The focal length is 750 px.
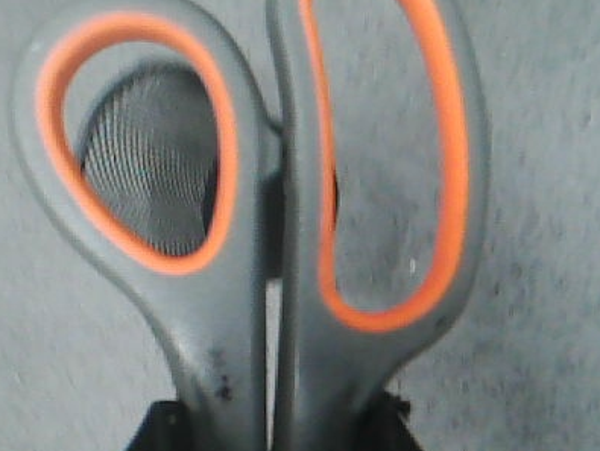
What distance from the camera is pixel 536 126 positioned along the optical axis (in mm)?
333

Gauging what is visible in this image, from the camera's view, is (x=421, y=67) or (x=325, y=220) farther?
(x=421, y=67)

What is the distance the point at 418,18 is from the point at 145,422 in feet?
0.254

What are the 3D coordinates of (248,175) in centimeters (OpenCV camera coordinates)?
(-0.8, -0.8, 11.8)

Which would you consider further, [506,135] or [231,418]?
[506,135]

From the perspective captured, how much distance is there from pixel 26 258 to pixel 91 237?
1.270 ft

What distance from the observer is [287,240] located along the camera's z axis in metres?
0.117

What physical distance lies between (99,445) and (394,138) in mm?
241

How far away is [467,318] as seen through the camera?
0.335 m

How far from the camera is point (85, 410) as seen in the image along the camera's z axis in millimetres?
434

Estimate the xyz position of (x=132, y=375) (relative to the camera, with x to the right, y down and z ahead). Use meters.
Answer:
(-0.095, 0.086, 0.421)

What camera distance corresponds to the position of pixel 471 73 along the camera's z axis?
125 millimetres

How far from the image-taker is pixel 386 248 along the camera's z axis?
1.173 ft

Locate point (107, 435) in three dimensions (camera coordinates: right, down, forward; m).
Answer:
(-0.111, 0.120, 0.424)

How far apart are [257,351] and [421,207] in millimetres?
250

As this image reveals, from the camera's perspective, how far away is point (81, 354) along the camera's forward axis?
1.445 feet

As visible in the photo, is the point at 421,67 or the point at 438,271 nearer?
the point at 438,271

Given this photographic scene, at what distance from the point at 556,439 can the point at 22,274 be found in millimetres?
330

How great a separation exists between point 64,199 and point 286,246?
0.035m

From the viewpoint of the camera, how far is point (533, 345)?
0.320m

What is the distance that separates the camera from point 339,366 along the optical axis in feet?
0.366

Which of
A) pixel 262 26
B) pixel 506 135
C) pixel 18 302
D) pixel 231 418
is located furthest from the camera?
pixel 18 302

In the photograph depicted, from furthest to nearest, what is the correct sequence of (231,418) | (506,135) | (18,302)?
(18,302) > (506,135) > (231,418)
